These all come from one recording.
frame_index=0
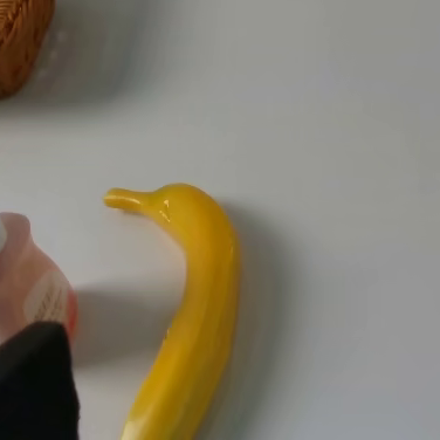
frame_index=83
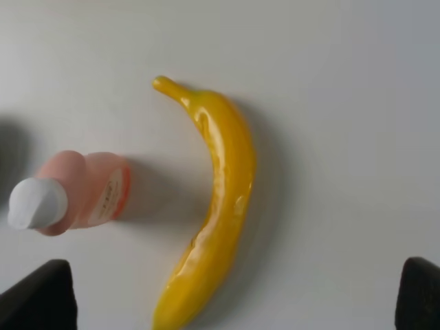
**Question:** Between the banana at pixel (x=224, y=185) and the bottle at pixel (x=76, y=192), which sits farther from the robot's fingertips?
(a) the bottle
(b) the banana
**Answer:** (b)

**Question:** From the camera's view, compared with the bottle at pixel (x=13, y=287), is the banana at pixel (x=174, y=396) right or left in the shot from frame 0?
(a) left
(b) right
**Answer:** (b)

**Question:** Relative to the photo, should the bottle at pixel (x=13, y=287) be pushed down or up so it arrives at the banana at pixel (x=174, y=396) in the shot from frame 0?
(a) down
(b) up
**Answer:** (a)

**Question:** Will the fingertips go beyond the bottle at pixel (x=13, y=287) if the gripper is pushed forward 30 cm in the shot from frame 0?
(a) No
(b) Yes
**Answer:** (b)

